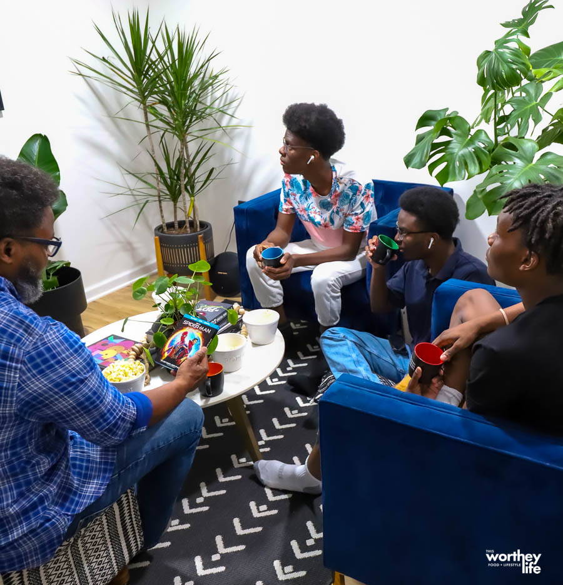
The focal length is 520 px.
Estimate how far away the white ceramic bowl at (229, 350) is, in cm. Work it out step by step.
Opposite edges: (229, 333), (229, 373)
True size ≈ 14.0 cm
Size in pixels = 373 - 333 = 40 px
Distance = focal length × true size / size in pixels = 520 × 14.0 / 40 = 182.0 cm
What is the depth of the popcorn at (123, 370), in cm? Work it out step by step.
Opposite edges: (102, 373), (145, 369)
True size ≈ 13.8 cm
Size in pixels = √((145 - 102)² + (373 - 369)²) = 43 px
Distance = focal length × true size / size in pixels = 520 × 13.8 / 43 = 166.9 cm
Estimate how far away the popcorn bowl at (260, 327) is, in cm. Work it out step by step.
Opposite edges: (260, 308), (260, 345)
True size ≈ 14.0 cm
Size in pixels = 345 - 308 = 37 px
Distance = focal length × true size / size in pixels = 520 × 14.0 / 37 = 196.8 cm
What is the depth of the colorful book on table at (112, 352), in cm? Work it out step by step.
Opposite edges: (95, 360), (135, 341)
True size ≈ 15.6 cm
Size in pixels = √((135 - 95)² + (360 - 341)²) = 44 px
Distance = focal length × true size / size in pixels = 520 × 15.6 / 44 = 184.4 cm
